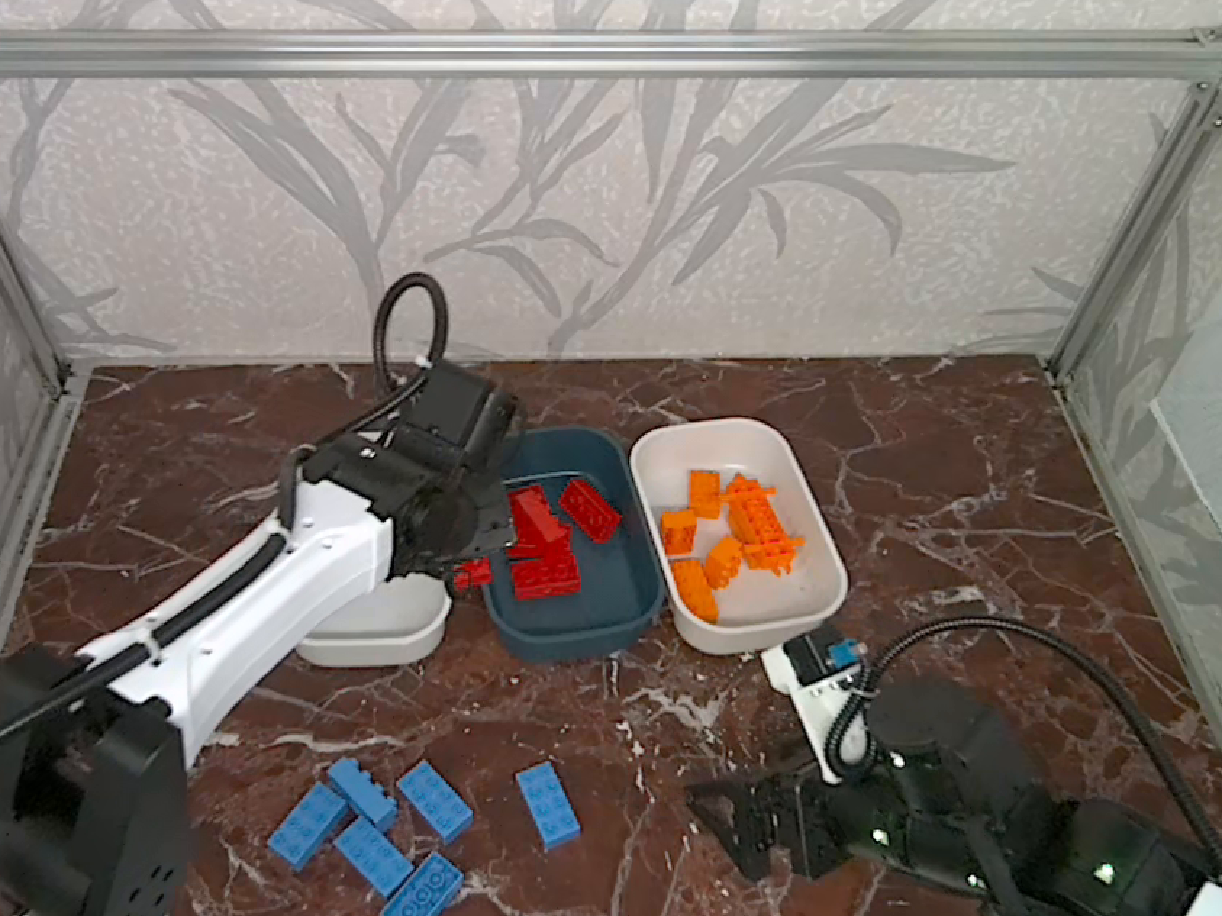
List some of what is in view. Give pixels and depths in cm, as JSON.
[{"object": "red brick right upside down", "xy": [538, 577], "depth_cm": 102.1}, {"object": "orange lego chassis plate", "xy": [757, 525], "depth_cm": 103.5}, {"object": "blue brick upside down", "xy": [416, 905], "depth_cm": 83.5}]
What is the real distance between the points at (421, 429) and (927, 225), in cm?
70.9
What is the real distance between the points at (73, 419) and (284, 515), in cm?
71.2
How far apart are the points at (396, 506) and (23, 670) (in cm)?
20.9
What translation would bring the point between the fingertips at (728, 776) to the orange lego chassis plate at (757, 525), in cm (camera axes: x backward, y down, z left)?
-27.9, -16.0, -8.4
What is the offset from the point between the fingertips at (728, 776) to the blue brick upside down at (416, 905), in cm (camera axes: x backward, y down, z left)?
-7.8, 12.4, 22.8
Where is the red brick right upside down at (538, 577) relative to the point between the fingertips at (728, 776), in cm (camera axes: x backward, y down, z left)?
-26.4, -11.1, 12.9
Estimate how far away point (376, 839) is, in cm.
86.7
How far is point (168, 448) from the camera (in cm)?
115.6
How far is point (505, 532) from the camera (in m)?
0.796
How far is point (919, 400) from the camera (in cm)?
120.4
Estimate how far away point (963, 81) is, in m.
1.016
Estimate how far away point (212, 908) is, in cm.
84.8
